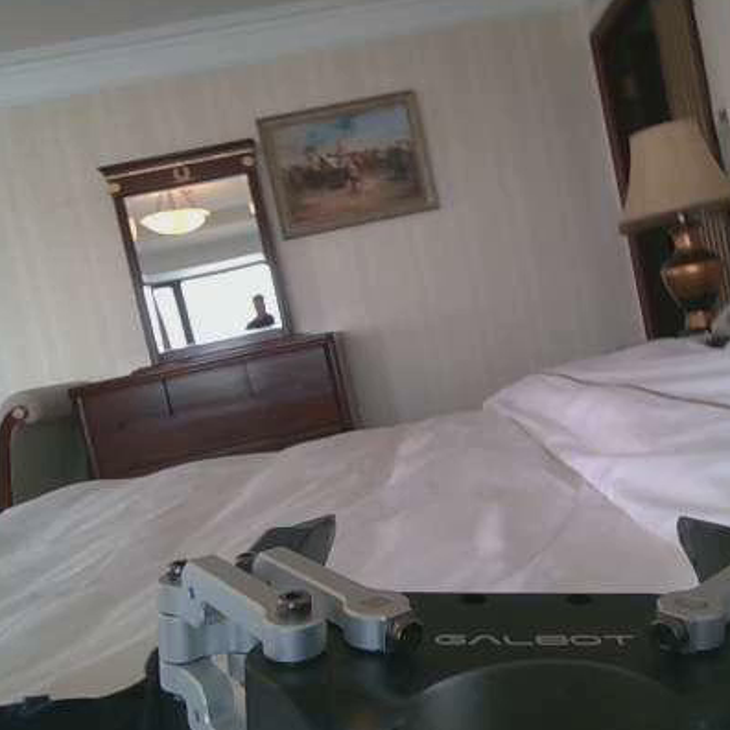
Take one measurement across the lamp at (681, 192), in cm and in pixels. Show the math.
Actual size ≈ 57.3 cm
Edges: (669, 293), (691, 121)
Apparent size = √((691 - 669)² + (293 - 121)²) = 173 px
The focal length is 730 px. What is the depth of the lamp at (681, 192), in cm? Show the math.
Distance from the camera = focal length × actual size / apparent size = 730 × 57.3 / 173 = 241.8 cm
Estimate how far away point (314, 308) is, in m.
3.594
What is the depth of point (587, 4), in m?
3.589
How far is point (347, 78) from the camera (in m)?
3.551
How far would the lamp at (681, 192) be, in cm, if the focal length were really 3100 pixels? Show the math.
Distance from the camera = focal length × actual size / apparent size = 3100 × 57.3 / 173 = 1026.8 cm
